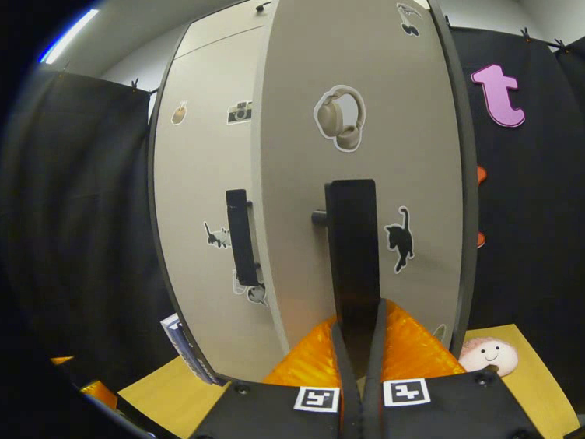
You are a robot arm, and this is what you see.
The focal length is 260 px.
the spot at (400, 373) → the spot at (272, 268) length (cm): 6.9
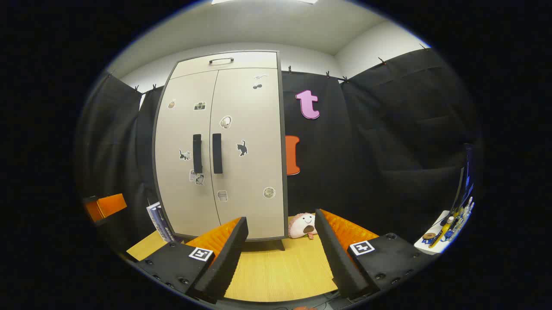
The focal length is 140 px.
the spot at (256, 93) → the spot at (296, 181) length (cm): 83.6
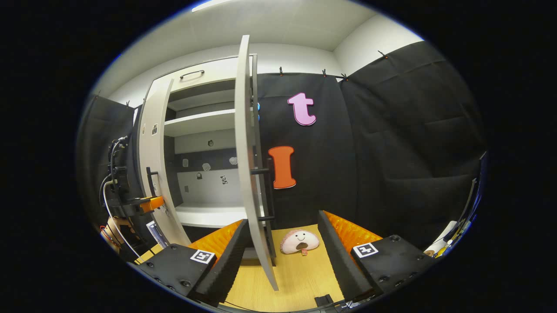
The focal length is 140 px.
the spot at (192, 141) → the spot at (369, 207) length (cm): 134.4
